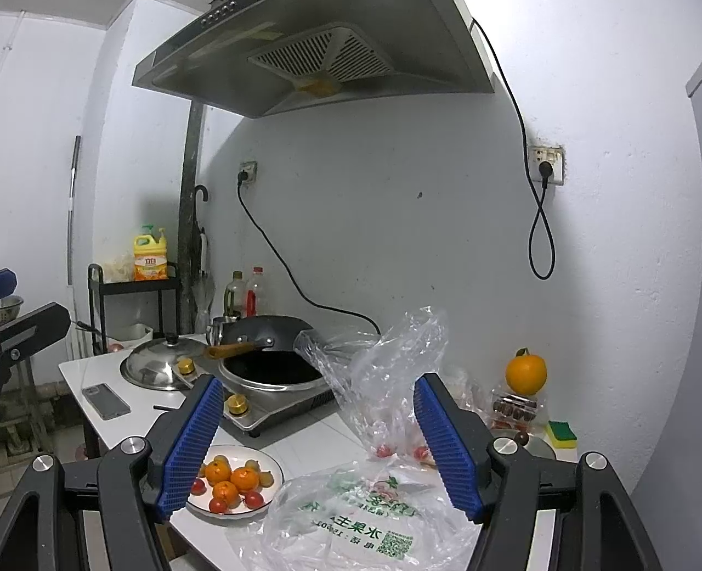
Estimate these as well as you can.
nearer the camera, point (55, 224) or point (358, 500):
Point (358, 500).
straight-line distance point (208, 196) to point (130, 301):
0.59 m.
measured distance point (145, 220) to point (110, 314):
0.44 m.
